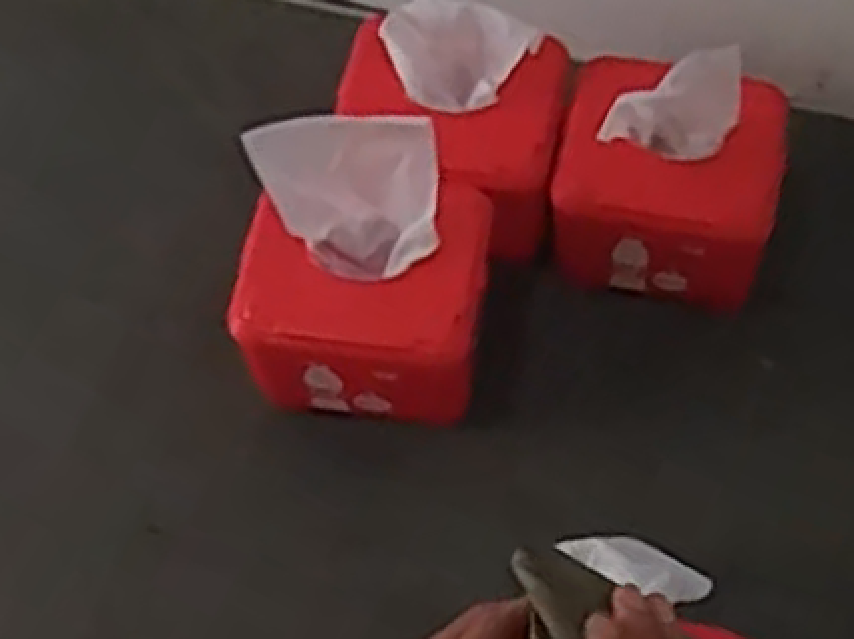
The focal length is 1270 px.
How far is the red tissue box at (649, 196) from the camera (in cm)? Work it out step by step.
Endpoints: (665, 63), (624, 289)
Physical span ≈ 13.6 cm
Span in pixels = √((665 - 624)² + (289 - 63)²) = 230 px
Distance = focal length · physical span / span in pixels = 1270 · 13.6 / 230 = 75.1 cm
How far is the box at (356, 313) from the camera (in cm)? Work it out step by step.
Endpoints: (358, 118), (359, 415)
Physical span ≈ 16.5 cm
Span in pixels = √((359 - 358)² + (415 - 118)²) = 297 px
Distance = focal length · physical span / span in pixels = 1270 · 16.5 / 297 = 70.6 cm
